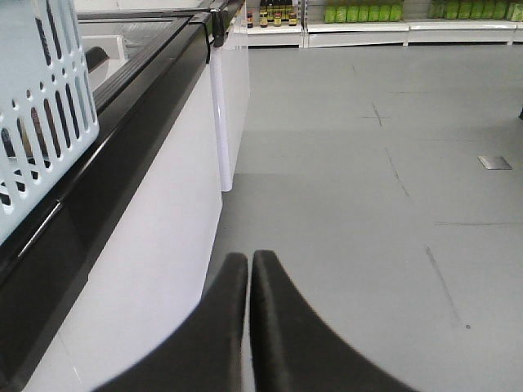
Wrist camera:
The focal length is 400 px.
[INFO] sideways alignment to the basket at 41,122: left: 0.140 m
[INFO] forward distance from fingertips along the approach axis to the basket at 41,122: 0.173 m
[INFO] the basket at 41,122 above/below tool axis (wrist cam): up: 0.005 m
